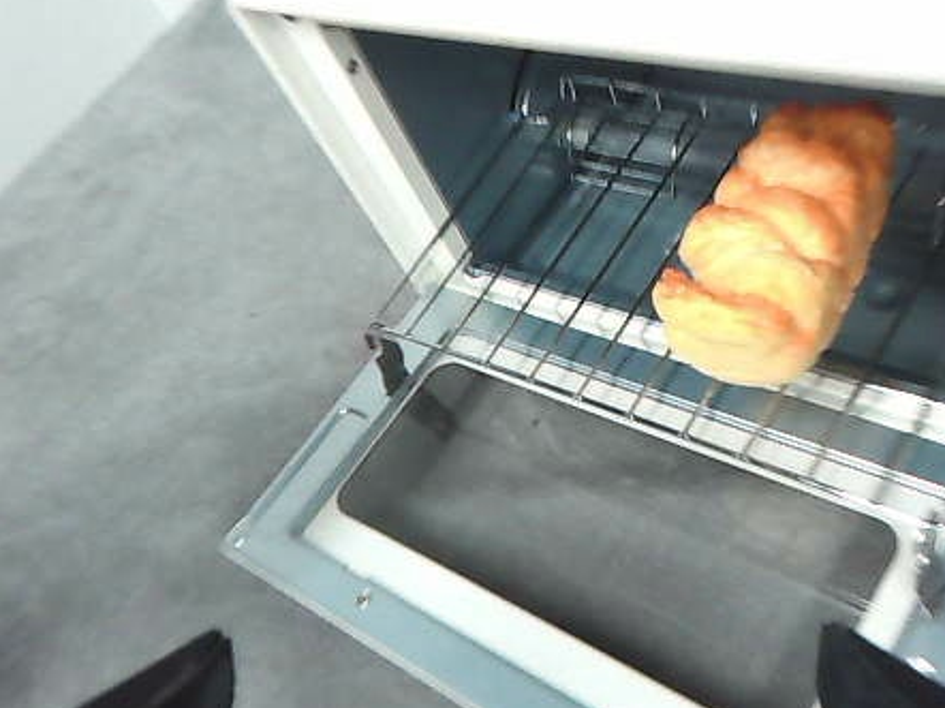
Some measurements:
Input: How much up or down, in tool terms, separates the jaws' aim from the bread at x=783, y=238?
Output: up by 17mm
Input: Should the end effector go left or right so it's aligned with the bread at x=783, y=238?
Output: right
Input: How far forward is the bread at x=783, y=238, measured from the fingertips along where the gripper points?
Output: 203mm
